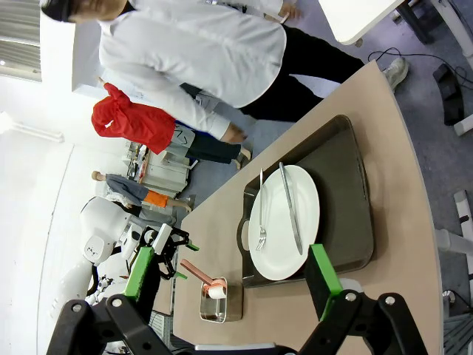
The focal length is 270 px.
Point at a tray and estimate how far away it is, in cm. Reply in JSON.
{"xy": [329, 154], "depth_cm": 52.0}
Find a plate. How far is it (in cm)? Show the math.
Location: (278, 260)
Edges: (274, 279), (293, 165)
Apparent size = √((293 - 274)² + (279 - 165)²) = 116 px
True size ≈ 25.2 cm
Depth = focal length × true size / apparent size = 270 × 25.2 / 116 = 58.7 cm
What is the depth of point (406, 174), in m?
0.355
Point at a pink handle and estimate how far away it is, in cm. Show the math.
Location: (208, 280)
Edges: (182, 261), (211, 283)
Apparent size = √((211 - 182)² + (283 - 261)²) = 36 px
True size ≈ 10.4 cm
Depth = focal length × true size / apparent size = 270 × 10.4 / 36 = 78.0 cm
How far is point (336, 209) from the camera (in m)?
0.470
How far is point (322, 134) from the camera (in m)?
0.525
